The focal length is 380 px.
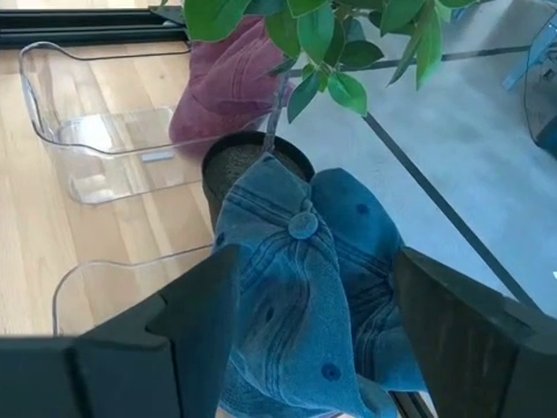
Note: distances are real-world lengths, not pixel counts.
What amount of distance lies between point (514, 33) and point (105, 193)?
4.136 metres

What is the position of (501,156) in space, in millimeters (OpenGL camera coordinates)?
(1360, 321, -2268)

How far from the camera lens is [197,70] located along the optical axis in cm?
45.0

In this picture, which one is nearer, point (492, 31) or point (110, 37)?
point (110, 37)

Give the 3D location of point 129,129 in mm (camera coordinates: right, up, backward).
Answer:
(-204, 109, -515)

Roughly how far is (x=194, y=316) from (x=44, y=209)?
42.7 cm

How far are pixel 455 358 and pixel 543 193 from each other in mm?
2560

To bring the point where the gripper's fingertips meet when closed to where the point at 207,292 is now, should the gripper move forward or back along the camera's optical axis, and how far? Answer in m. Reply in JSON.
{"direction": "back", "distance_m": 0.034}

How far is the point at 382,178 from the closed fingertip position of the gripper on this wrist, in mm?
1872

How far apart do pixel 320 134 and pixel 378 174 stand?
0.369m

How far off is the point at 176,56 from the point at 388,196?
140.0 cm

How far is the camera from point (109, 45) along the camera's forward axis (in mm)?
612

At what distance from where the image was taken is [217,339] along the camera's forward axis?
80 millimetres

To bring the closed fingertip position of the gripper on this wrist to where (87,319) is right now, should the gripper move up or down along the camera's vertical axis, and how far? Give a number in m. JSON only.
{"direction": "down", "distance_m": 0.087}

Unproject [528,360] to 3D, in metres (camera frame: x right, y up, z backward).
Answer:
(0.038, -0.023, -0.057)

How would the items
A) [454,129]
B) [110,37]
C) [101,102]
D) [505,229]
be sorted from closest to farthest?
[101,102] < [110,37] < [505,229] < [454,129]

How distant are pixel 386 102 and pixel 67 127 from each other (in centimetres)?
212.1

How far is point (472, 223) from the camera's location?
6.113 feet

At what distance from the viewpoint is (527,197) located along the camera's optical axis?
82.24 inches

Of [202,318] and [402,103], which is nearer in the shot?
[202,318]

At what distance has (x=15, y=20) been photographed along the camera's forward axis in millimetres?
577

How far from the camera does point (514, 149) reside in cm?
235.4

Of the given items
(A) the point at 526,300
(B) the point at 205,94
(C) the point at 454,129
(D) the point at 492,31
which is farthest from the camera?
(D) the point at 492,31

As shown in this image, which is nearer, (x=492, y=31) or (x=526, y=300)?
(x=526, y=300)

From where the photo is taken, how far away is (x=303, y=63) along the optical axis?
201 millimetres

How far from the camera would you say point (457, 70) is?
2817 mm

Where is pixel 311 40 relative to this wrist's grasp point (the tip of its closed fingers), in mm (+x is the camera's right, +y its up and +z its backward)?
(5, 100, -73)
